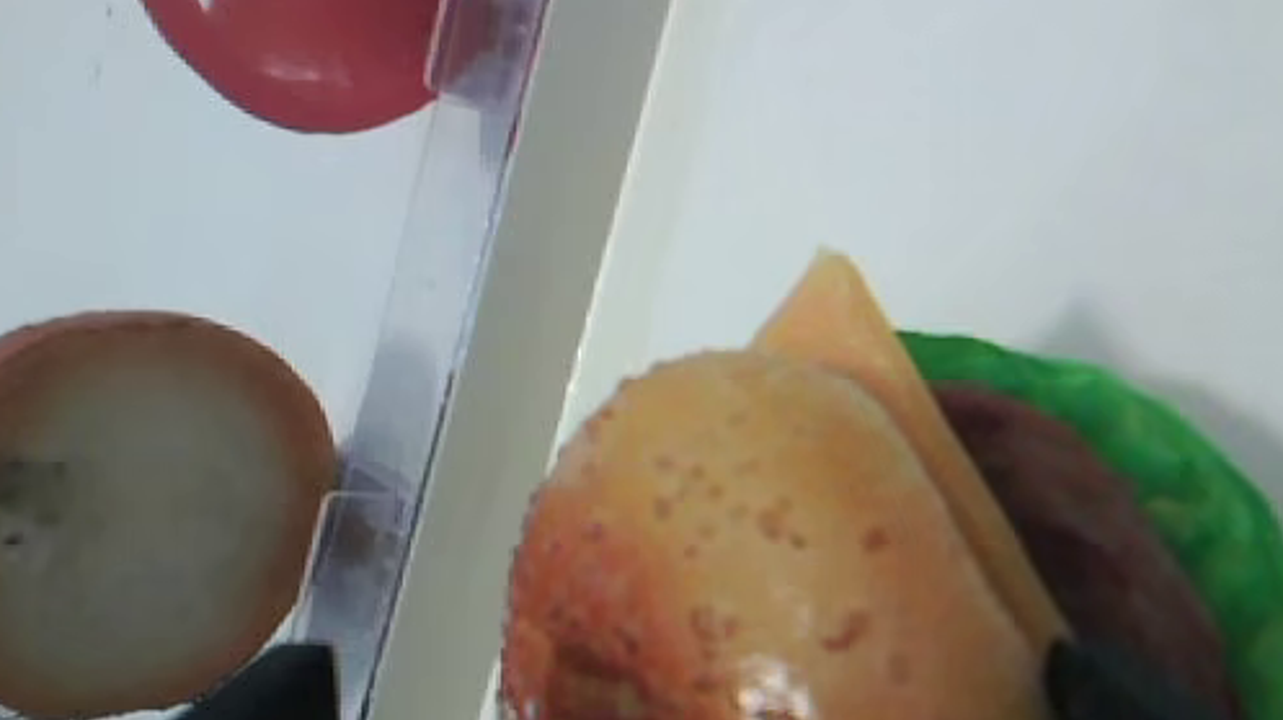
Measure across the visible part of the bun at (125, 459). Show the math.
Real size: about 9.1 cm
Edges: (12, 709), (190, 319)
Size in the image = sqrt((190 - 12)^2 + (709 - 319)^2) = 429 px
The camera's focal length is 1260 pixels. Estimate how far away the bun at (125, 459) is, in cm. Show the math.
Distance = focal length * real size / size in the image = 1260 * 9.1 / 429 = 26.7 cm
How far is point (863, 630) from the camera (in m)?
0.105
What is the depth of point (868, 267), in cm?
22.6
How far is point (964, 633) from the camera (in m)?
0.107
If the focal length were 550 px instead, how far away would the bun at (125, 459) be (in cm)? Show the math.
Distance = focal length * real size / size in the image = 550 * 9.1 / 429 = 11.7 cm
